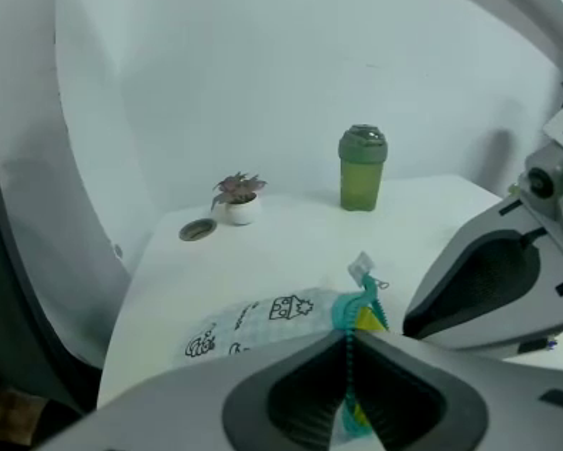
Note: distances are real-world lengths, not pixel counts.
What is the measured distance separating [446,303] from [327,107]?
496 mm

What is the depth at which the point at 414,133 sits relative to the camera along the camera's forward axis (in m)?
0.515

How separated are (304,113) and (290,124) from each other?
0.043m

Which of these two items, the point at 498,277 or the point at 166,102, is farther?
the point at 166,102

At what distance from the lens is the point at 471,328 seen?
0.231 ft

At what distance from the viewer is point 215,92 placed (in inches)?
17.09

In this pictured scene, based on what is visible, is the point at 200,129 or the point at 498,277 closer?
the point at 498,277

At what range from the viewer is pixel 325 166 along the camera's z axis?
1.793ft

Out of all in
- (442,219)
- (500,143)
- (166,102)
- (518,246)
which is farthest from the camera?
(500,143)

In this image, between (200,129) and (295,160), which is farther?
(295,160)

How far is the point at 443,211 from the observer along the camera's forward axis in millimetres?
349

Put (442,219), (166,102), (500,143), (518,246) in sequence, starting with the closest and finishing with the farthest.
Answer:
(518,246) → (442,219) → (166,102) → (500,143)

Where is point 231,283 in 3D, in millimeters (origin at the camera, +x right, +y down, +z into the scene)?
(-65, 72, 278)

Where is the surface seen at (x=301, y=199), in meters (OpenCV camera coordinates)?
(0.041, -0.056, 0.453)

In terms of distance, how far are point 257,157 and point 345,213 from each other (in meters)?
0.263

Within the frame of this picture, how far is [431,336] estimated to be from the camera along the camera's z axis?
88mm

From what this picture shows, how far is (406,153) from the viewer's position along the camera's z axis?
546 mm

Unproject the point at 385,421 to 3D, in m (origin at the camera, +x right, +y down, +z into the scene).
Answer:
(0.037, 0.085, 0.065)

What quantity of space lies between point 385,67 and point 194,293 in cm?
61.4

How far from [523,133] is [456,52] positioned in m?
0.600

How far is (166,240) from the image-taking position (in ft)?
1.249

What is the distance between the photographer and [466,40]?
358 millimetres

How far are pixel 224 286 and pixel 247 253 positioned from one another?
65mm
